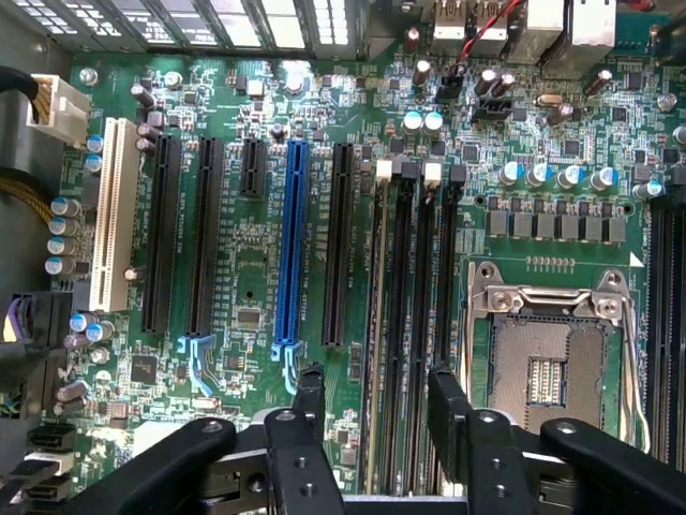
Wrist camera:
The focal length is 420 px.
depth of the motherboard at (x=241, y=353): 19.3 centimeters
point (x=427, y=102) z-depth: 19.5 centimeters
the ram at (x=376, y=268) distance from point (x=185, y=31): 13.5 centimeters
